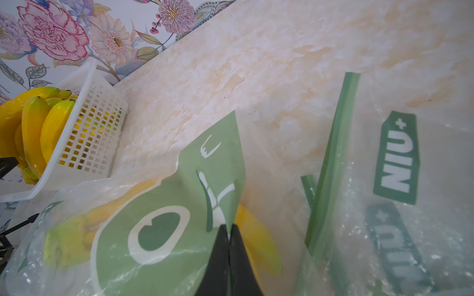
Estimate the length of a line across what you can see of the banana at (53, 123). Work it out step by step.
Real size ≈ 10.0 cm
Edge pixels: (41, 152), (64, 100)
Size in pixels = √((64 - 41)² + (152 - 100)²) = 57 px
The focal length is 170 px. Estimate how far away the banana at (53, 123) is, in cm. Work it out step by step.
Depth = focal length × real size / size in pixels = 170 × 10.0 / 57 = 29.8 cm
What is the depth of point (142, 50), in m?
0.467
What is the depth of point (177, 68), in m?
0.371
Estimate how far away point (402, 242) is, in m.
0.129
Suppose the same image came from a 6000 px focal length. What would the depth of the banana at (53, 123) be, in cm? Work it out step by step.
Depth = focal length × real size / size in pixels = 6000 × 10.0 / 57 = 1052.6 cm
